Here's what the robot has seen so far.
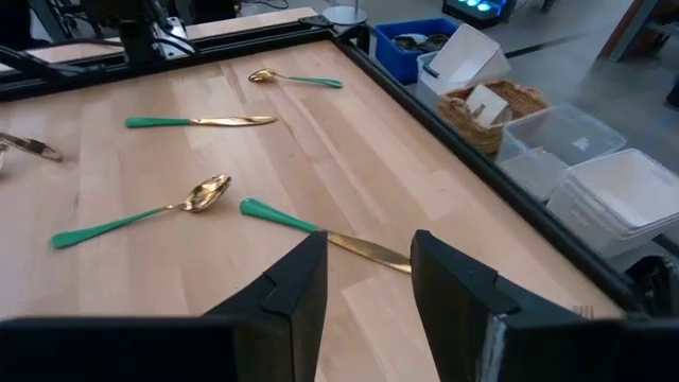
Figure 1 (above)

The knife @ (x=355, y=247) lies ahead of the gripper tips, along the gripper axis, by 237 mm.
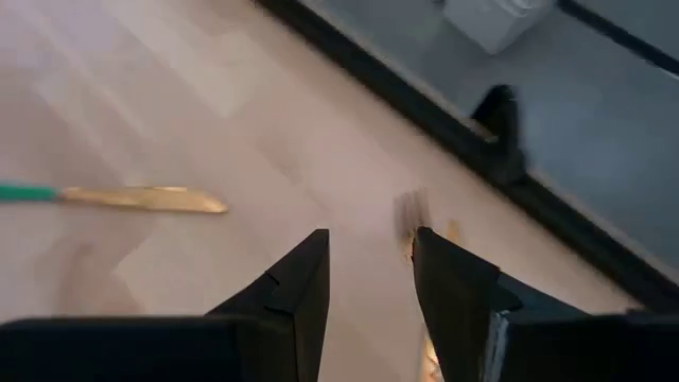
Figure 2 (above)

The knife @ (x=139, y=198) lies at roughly 264 mm from the camera.
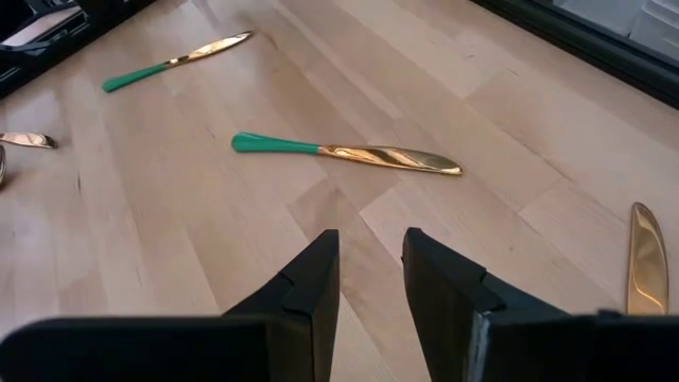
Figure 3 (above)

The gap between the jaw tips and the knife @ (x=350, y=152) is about 215 mm.
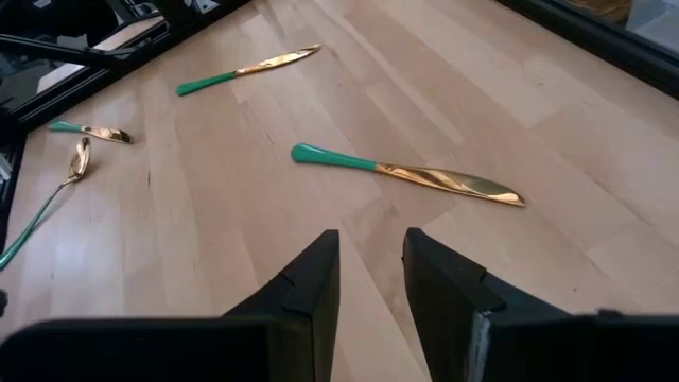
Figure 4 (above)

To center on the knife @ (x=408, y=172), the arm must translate right.
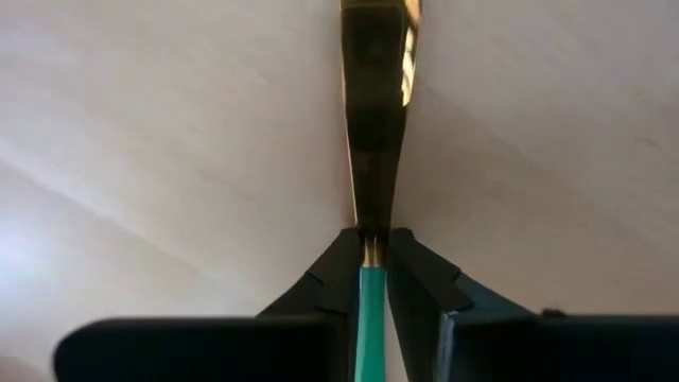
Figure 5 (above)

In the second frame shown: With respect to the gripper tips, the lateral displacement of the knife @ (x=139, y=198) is 164 mm to the left.
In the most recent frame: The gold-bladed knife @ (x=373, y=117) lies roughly 42 mm from the fingertips.
